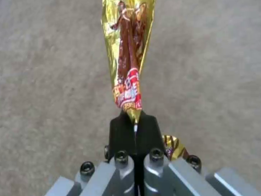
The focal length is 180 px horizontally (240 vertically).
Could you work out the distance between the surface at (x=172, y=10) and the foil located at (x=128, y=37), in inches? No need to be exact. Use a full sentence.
A straight line from the surface at (x=172, y=10) to the foil located at (x=128, y=37) would be 8 in long.
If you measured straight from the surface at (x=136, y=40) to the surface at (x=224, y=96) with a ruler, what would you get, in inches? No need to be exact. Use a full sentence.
distance from the surface at (x=136, y=40) to the surface at (x=224, y=96) is roughly 6 in
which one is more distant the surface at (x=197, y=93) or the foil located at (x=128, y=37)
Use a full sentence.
Between the surface at (x=197, y=93) and the foil located at (x=128, y=37), the more distant from the lens is the surface at (x=197, y=93).
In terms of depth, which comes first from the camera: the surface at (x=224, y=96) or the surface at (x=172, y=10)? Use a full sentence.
The surface at (x=224, y=96) and the surface at (x=172, y=10) differ in depth, and the closer of them is the surface at (x=224, y=96).
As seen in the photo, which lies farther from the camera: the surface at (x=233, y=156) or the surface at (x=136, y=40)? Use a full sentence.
Between the surface at (x=233, y=156) and the surface at (x=136, y=40), the object deeper in the scene is the surface at (x=233, y=156).
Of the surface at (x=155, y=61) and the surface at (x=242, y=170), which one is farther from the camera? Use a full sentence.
Between the surface at (x=155, y=61) and the surface at (x=242, y=170), the one that lies farther from the camera is the surface at (x=155, y=61).
